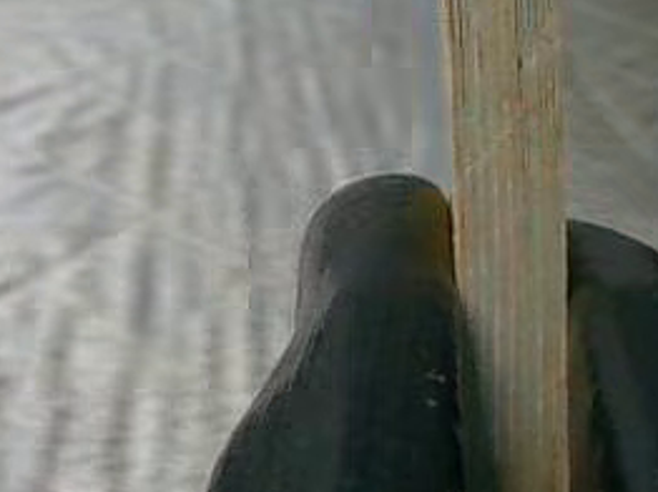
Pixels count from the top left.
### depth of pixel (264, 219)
It's about 29.1 inches away.

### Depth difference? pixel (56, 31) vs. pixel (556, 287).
34.7 inches more distance.

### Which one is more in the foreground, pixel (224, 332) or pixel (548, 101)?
Pixel (548, 101), it seems.

